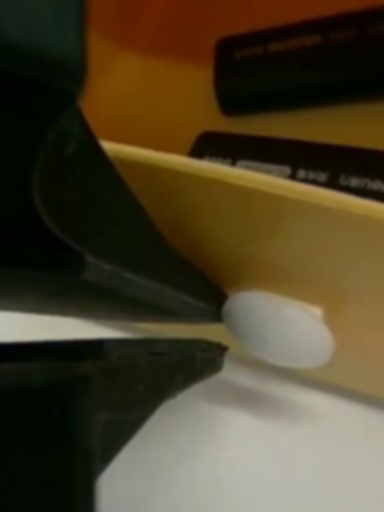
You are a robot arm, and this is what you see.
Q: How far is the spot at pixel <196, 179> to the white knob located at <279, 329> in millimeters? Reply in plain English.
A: About 36 mm.
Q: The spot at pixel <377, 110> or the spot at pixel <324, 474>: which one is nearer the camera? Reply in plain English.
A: The spot at pixel <324, 474> is the nearer one.
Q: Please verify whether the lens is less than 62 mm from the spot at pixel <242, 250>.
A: No
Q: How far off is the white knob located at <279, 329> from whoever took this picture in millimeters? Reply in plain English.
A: Maybe 143 mm.
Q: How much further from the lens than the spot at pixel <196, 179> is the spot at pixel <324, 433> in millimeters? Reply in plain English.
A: Depth difference is 42 mm.
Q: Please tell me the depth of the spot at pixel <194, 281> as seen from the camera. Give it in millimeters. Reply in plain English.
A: 127 mm.
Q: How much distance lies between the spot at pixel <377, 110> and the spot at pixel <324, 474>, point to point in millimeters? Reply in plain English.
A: approx 95 mm
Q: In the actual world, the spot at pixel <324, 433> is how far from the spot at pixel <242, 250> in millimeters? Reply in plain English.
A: Around 56 mm, point to point.
